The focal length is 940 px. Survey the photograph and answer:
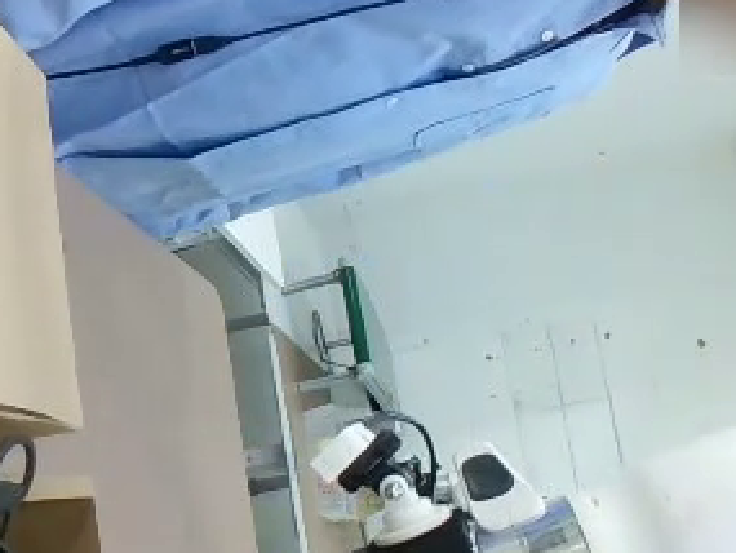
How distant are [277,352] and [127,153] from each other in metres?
1.294

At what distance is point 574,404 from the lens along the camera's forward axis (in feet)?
12.405

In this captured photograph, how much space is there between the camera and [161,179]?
0.941m

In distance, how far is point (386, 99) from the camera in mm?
885

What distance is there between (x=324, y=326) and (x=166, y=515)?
6.239ft

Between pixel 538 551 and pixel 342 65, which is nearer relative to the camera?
pixel 538 551

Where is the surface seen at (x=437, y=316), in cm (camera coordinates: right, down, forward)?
(29.5, 16.5, 393.3)

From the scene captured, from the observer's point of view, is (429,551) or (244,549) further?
(244,549)

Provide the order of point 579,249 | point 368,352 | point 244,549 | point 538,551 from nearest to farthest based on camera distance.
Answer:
point 538,551 → point 244,549 → point 368,352 → point 579,249

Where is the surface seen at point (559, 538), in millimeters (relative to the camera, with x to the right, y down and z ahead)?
(92, 121, 424)

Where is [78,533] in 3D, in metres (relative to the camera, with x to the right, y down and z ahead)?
(-0.174, 0.156, 0.535)

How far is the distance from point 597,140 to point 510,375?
1.092 m

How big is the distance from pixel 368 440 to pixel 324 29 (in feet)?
1.551

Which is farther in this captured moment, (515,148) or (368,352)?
(515,148)

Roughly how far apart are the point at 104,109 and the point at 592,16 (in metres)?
0.470

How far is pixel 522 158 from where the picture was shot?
4.108 metres

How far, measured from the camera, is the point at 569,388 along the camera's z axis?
3.798m

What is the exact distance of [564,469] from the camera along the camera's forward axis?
3710 millimetres

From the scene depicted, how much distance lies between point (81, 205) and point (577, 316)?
3267 millimetres

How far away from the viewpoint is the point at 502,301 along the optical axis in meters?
3.928

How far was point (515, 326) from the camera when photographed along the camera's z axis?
3.893 meters

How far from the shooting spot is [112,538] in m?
0.739

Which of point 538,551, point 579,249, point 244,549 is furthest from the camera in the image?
point 579,249
